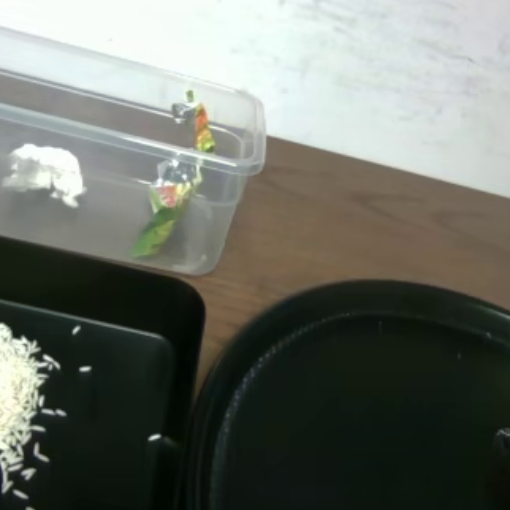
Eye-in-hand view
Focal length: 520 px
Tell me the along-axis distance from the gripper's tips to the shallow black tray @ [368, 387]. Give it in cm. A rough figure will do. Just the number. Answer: 19
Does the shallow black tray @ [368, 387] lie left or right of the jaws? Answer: right
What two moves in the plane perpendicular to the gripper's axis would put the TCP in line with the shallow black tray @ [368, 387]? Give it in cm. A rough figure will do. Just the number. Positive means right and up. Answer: [8, -14]
